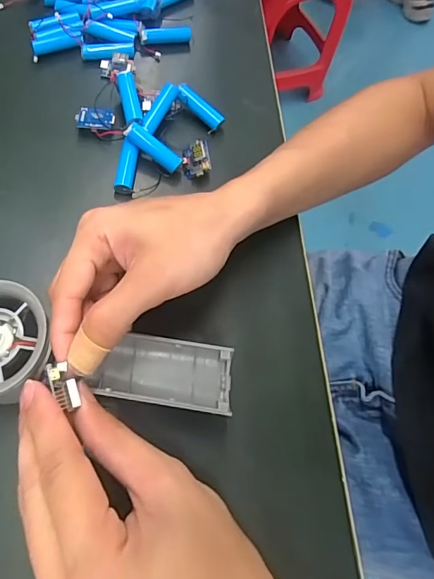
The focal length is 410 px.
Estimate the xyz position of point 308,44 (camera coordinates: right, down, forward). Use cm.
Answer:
(34.1, -89.5, 139.0)

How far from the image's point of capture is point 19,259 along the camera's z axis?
48.8cm

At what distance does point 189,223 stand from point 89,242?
0.055 meters

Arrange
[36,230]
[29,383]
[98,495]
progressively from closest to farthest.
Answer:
[98,495], [29,383], [36,230]

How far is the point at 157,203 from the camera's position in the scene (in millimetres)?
224

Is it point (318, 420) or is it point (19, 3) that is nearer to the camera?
point (19, 3)

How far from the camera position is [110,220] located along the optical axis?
21.7cm

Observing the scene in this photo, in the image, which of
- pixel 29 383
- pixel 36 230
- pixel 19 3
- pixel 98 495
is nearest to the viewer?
pixel 98 495

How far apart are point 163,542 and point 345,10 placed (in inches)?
55.04

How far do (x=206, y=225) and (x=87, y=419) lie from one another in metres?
0.112

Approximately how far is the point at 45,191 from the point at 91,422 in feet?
1.152

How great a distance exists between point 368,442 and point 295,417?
4.88 inches

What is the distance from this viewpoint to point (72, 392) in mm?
210

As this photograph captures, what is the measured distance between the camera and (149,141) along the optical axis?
0.991 ft

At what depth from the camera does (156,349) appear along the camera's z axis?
0.253 m

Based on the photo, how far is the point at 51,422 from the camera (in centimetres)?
18.9

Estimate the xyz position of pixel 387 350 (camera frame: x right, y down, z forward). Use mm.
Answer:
(148, 44, 428)

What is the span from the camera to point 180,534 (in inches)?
7.18

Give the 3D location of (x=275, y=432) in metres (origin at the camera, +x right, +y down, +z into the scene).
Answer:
(0.058, 0.145, 0.531)

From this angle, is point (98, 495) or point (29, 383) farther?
point (29, 383)

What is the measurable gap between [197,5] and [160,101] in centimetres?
18.5

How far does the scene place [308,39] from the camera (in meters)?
1.365

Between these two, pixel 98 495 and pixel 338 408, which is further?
pixel 338 408
